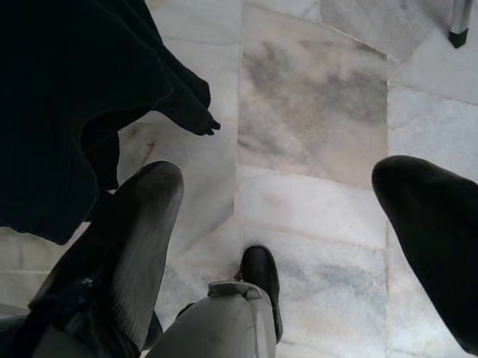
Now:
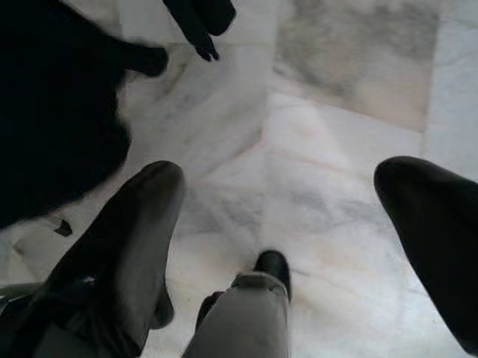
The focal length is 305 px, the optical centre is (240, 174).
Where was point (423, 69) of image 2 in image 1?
[378, 132]
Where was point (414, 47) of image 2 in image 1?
[367, 111]
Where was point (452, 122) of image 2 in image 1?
hidden
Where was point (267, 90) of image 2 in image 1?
[234, 163]
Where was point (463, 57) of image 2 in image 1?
[413, 118]
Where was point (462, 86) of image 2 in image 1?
[416, 145]
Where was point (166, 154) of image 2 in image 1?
hidden
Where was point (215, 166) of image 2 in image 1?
[192, 243]
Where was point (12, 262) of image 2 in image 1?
out of view
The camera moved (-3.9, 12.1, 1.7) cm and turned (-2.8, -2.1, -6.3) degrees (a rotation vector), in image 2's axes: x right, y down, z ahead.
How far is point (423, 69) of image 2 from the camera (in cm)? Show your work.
Same point in image 1: (378, 132)
Lens distortion: small
Corrected for the turn = (378, 132) rotated by (2.8, 2.1, 6.3) degrees = (397, 132)
Shift in y = 132 - 69 = 63 px
Pixels from centre = 132 - 174 = -42 px
Depth = (focal length * move down - pixels from centre * move ahead) / shift = (305 * 12.1 - (-42) * 1.7) / 63 = (3690.5 - (-71.4)) / 63 = 3761.9 / 63 = 59.7 cm
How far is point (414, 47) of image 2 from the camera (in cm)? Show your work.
Same point in image 1: (367, 111)
Lens distortion: small
Corrected for the turn = (367, 111) rotated by (2.8, 2.1, 6.3) degrees = (389, 110)
Shift in y = 110 - 47 = 63 px
Pixels from centre = 110 - 174 = -64 px
Depth = (focal length * move down - pixels from centre * move ahead) / shift = (305 * 12.1 - (-64) * 1.7) / 63 = (3690.5 - (-108.8)) / 63 = 3799.3 / 63 = 60.3 cm
